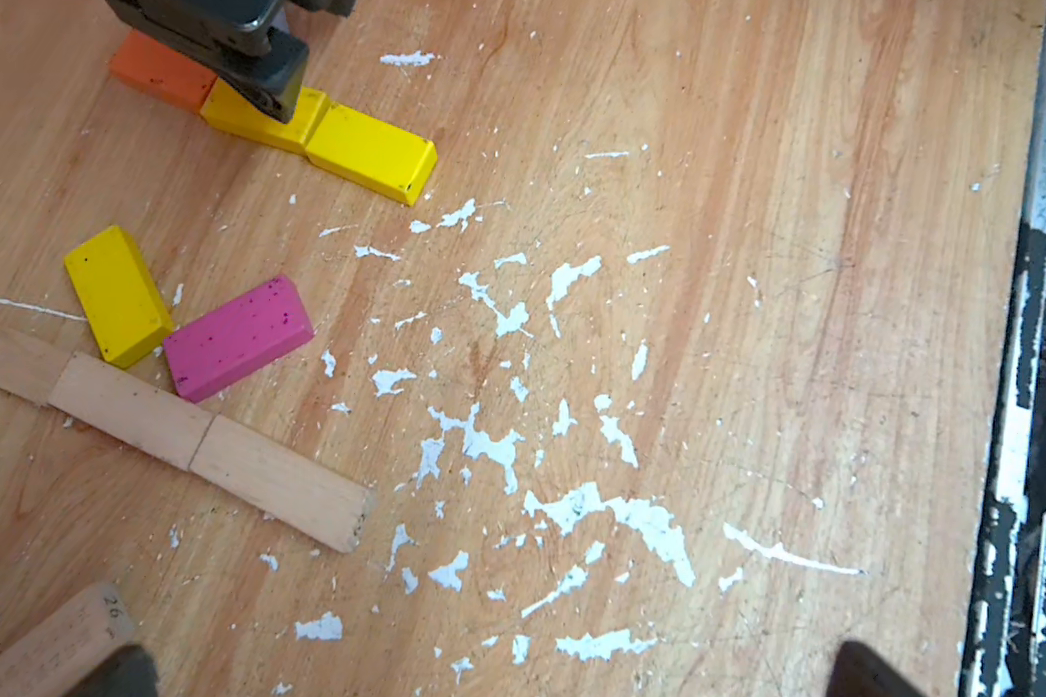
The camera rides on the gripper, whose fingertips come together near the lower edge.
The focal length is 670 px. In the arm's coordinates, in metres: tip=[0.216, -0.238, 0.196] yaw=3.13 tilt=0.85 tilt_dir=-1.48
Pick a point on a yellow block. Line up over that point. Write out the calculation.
Yellow block: at (128, 314)
Where the gripper would land: (544, 614)
Gap right in the picture ≈ -0.185 m
Gap up in the picture ≈ 0.119 m
Picture right, in the arm's axes = (cos(yaw), sin(yaw)) = (cos(3.13), sin(3.13)) = (-1.000, 0.012)
Picture up, in the arm's axes = (-sin(yaw), cos(yaw)) = (-0.012, -1.000)
Move = gap right × picture right + gap up × picture up = -0.185 × (-1.000, 0.012) + 0.119 × (-0.012, -1.000) = (0.184, -0.121) m
New position = tip + move = (0.216, -0.238) + (0.184, -0.121) = (0.400, -0.359) m
Length of the move = √(0.184² + (-0.121)²) = 0.220 m
Already lined up (within 0.02 m)? 0.220 ≥ 0.02, so no
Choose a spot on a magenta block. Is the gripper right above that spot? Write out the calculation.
Magenta block: at (248, 331)
Where the gripper would land: (544, 614)
Gap right in the picture ≈ -0.126 m
Gap up in the picture ≈ 0.108 m
Picture right, in the arm's axes = (cos(yaw), sin(yaw)) = (cos(3.13), sin(3.13)) = (-1.000, 0.012)
Picture up, in the arm's axes = (-sin(yaw), cos(yaw)) = (-0.012, -1.000)
Move = gap right × picture right + gap up × picture up = -0.126 × (-1.000, 0.012) + 0.108 × (-0.012, -1.000) = (0.125, -0.110) m
New position = tip + move = (0.216, -0.238) + (0.125, -0.110) = (0.341, -0.348) m
Length of the move = √(0.125² + (-0.110)²) = 0.167 m
Lined up (within 0.02 m)? 0.167 ≥ 0.02, so no
